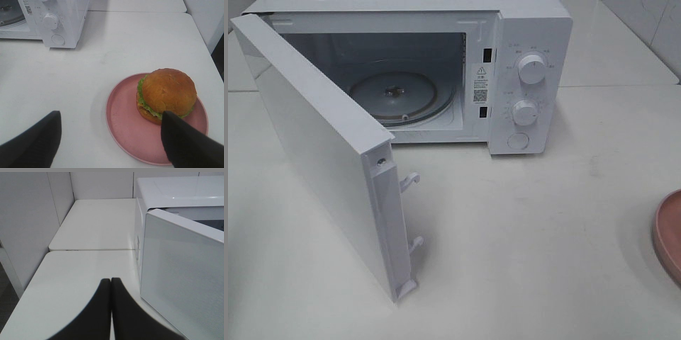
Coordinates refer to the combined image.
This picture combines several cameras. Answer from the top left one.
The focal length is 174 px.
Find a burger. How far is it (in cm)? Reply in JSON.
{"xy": [166, 94], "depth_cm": 32.0}
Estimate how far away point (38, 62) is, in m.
0.51
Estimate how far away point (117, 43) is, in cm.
56.0
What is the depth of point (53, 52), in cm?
53.3
